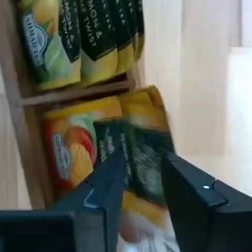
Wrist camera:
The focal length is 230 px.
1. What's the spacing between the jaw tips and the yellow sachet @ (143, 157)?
0.4 cm, roughly.
